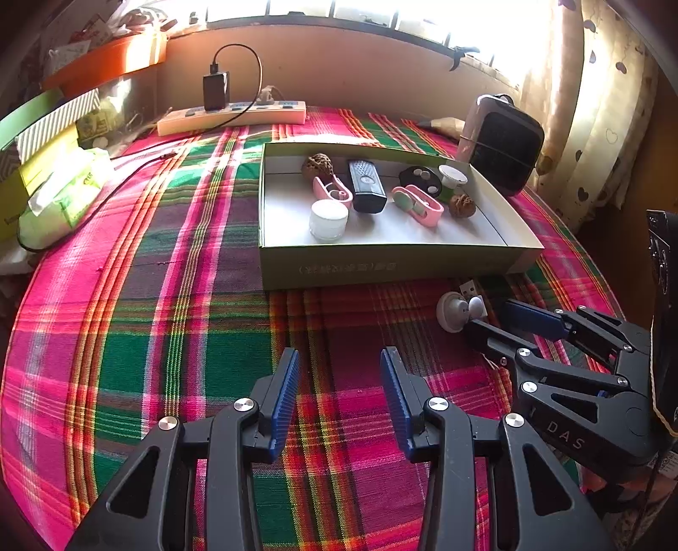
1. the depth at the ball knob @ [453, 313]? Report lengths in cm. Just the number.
14.7
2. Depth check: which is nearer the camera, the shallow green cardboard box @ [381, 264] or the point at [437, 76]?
shallow green cardboard box @ [381, 264]
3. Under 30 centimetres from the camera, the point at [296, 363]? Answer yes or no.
yes
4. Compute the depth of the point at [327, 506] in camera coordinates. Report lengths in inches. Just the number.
3.5
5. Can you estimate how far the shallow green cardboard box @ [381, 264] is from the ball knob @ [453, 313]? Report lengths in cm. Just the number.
5.3
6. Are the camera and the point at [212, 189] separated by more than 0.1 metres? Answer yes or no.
yes
